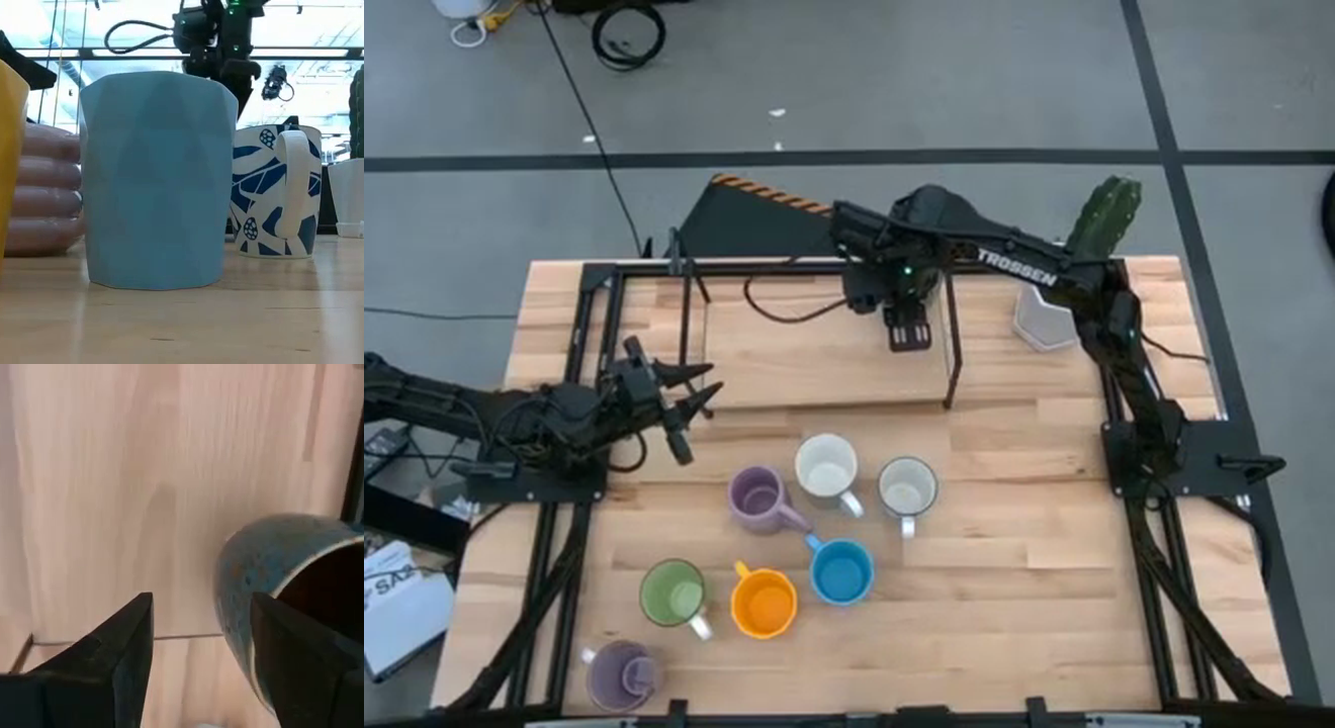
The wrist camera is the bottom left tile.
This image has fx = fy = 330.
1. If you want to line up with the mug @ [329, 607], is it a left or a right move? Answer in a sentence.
To reach the mug @ [329, 607], the hand has to go right.
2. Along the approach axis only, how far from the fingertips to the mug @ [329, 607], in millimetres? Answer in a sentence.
The along-axis distance from the fingertips to the mug @ [329, 607] works out to 82 mm.
